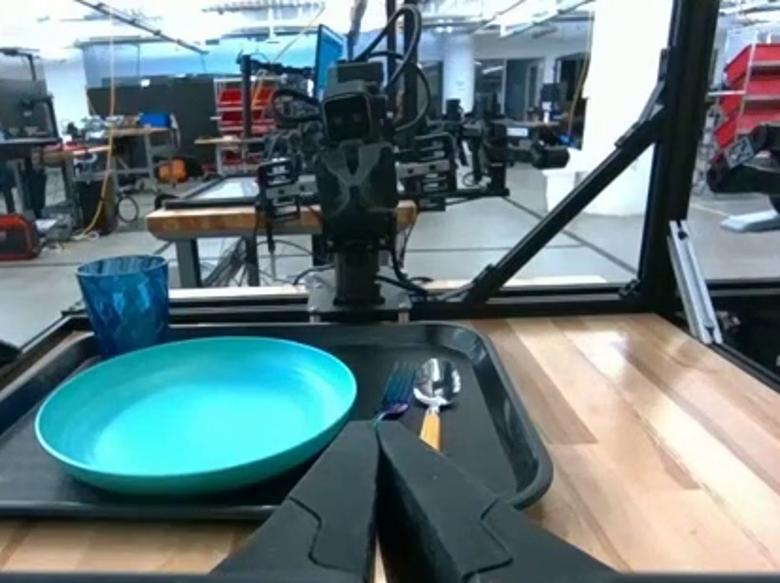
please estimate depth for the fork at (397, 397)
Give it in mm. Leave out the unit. 561
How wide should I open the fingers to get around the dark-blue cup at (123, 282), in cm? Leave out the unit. 7.7
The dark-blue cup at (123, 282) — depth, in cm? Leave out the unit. 57.3
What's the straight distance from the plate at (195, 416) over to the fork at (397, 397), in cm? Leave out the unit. 18.2
